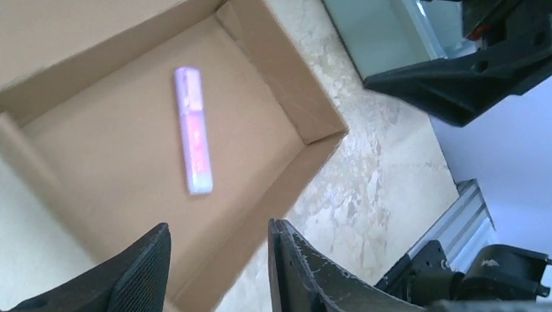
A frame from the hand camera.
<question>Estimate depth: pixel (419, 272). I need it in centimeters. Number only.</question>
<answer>49.9</answer>
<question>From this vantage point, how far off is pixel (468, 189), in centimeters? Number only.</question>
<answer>69.0</answer>
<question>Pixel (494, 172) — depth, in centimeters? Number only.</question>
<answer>68.2</answer>
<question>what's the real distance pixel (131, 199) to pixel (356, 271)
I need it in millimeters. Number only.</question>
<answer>285</answer>
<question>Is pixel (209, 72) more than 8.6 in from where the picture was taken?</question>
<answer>yes</answer>
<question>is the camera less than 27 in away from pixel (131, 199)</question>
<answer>yes</answer>
